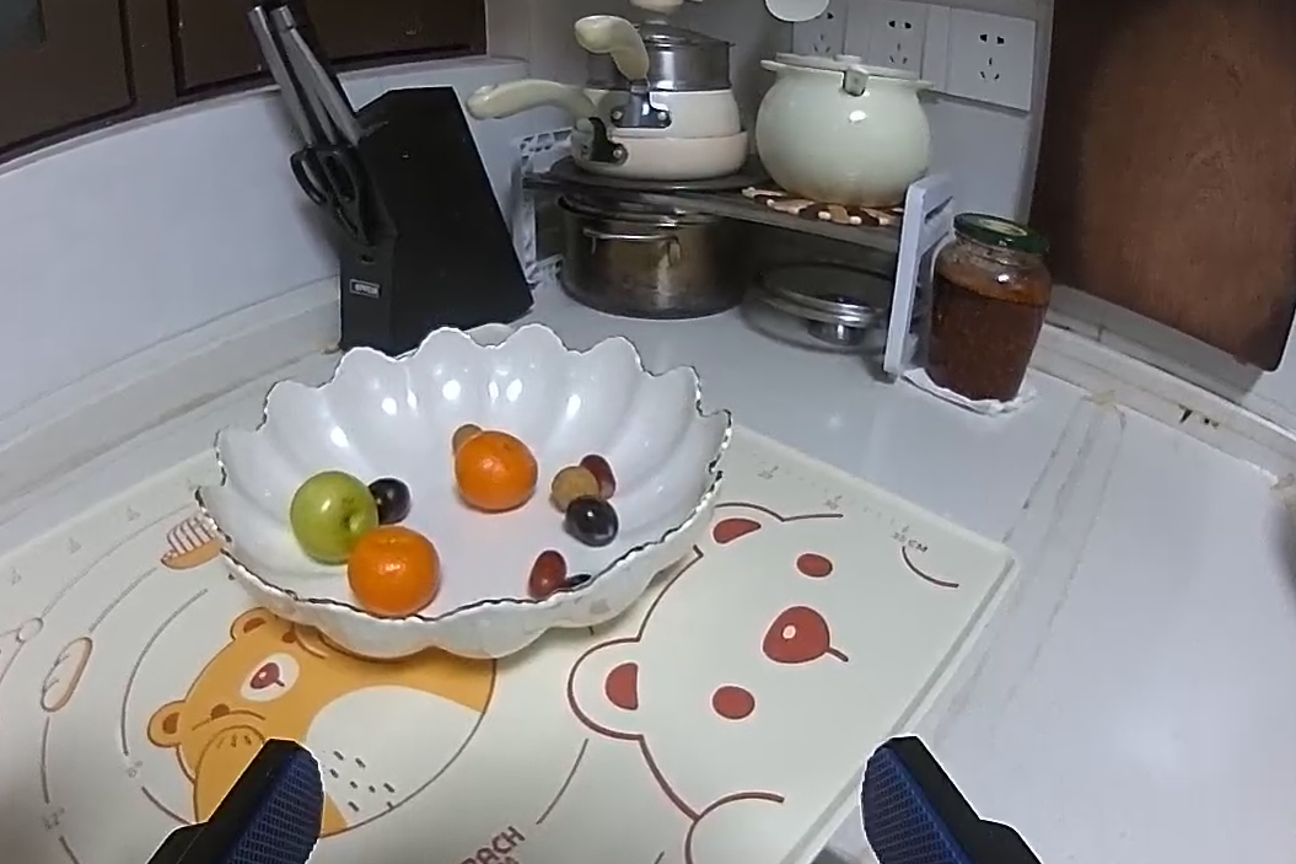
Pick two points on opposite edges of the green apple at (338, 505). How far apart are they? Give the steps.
Physical size ≈ 4.8 cm
Edge pixels: (301, 549), (359, 481)
Apparent size = √((359 - 301)² + (549 - 481)²) = 89 px
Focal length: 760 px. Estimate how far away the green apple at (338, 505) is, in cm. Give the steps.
Depth = focal length · physical size / apparent size = 760 · 4.8 / 89 = 41.0 cm
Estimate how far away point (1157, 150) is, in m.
0.442
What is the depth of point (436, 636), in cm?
29.8
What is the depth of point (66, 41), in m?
0.413
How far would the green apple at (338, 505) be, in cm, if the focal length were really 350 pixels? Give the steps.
Depth = focal length · physical size / apparent size = 350 · 4.8 / 89 = 18.9 cm
